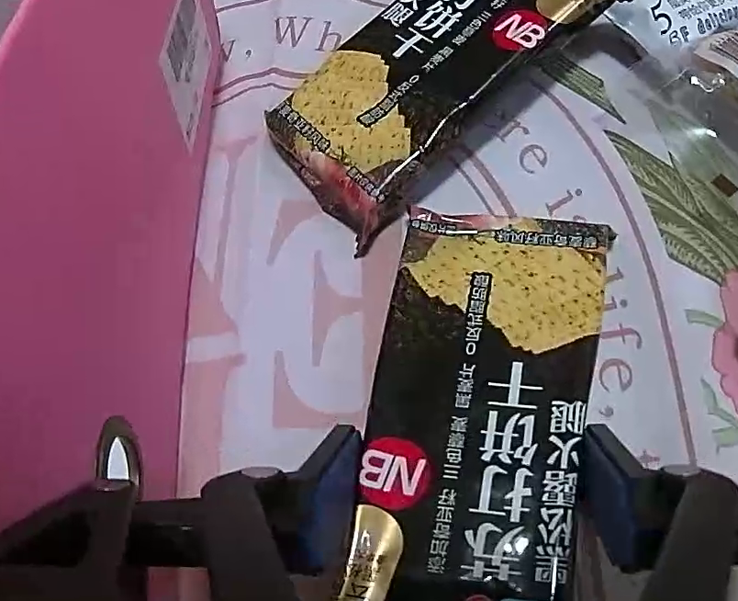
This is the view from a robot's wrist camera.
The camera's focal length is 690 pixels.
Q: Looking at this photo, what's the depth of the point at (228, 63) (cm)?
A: 24.7cm or so.
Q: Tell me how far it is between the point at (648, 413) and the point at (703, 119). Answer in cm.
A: About 9.5cm.
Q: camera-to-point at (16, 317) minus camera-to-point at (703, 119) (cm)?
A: Approximately -8.9cm.
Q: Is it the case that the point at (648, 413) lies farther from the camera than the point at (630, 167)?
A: No
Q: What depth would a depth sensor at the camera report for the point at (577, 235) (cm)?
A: It's about 17.7cm away.
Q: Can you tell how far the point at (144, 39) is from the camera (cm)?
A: It's 15.9cm away.
